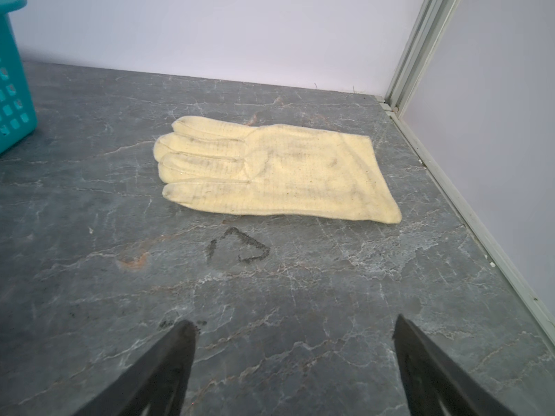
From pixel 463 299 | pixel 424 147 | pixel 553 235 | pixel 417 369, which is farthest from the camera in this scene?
pixel 424 147

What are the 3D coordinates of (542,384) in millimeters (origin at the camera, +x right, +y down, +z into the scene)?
(183, 115, 152)

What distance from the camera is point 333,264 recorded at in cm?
19.4

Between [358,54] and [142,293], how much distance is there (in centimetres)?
45.2

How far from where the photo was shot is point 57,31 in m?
0.352

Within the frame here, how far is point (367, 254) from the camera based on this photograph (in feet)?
0.665

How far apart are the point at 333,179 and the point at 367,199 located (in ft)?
0.133

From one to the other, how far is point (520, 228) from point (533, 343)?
12.5cm

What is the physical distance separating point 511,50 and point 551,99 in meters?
0.078

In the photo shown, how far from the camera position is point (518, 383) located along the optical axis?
151 mm

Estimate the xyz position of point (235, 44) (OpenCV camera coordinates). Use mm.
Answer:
(-66, -249, 376)

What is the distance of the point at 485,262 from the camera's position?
0.210 meters

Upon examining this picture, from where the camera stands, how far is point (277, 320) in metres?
0.165

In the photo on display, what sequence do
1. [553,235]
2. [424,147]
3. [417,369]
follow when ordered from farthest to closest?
[424,147], [553,235], [417,369]

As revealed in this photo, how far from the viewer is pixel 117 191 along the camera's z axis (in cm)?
22.2

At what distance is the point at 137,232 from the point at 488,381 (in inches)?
10.83

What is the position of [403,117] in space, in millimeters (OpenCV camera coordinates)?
(238, -161, 417)

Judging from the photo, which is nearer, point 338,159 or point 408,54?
point 338,159

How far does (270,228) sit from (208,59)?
32.2 cm

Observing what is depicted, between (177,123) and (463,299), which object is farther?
(177,123)

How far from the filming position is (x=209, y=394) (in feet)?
0.456

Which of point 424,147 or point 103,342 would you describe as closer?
point 103,342

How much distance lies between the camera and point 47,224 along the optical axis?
0.647 ft
